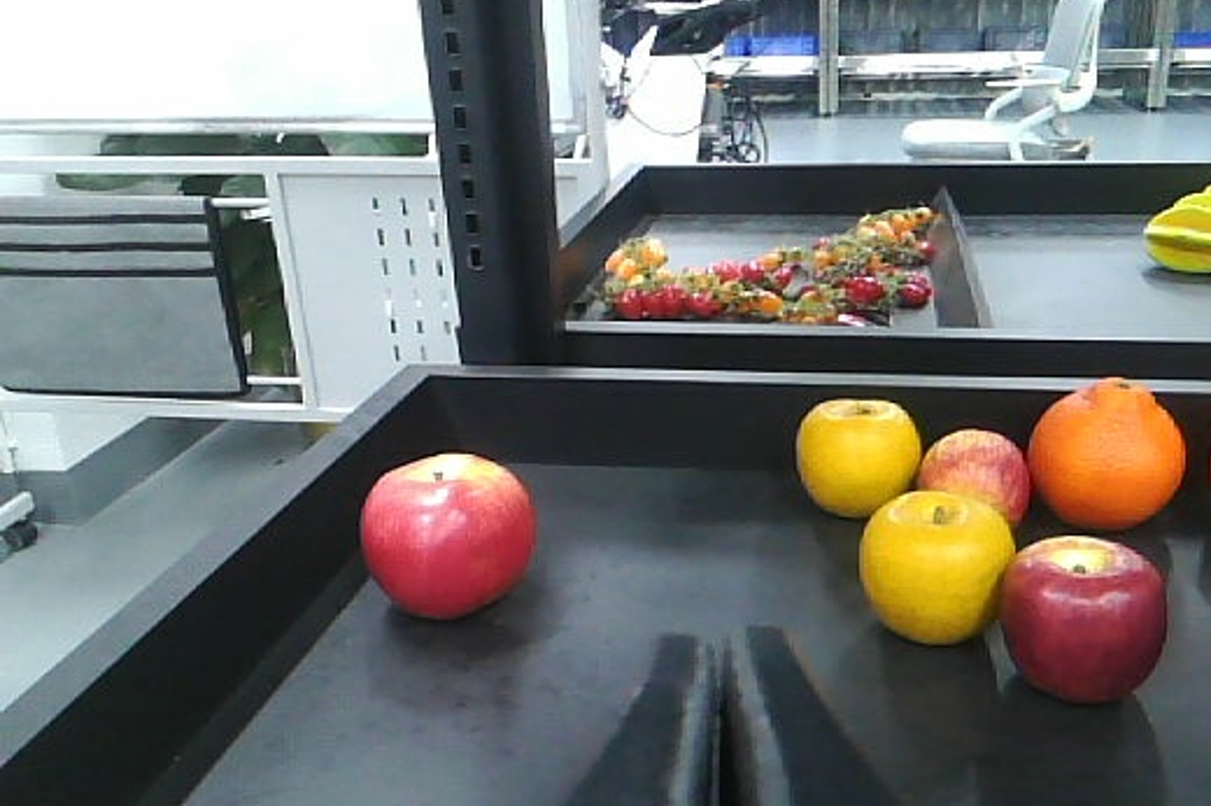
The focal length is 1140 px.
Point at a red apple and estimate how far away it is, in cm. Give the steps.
Location: (981, 464)
Endpoints: (929, 448), (1031, 489)
Span in the image = sqrt((1031 - 929)**2 + (489 - 448)**2) = 110 px
Actual span ~ 6.8 cm
Distance = focal length * actual span / span in the image = 1140 * 6.8 / 110 = 70.5 cm
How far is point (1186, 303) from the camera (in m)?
1.182
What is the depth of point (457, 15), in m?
0.791
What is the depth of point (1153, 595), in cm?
55.7
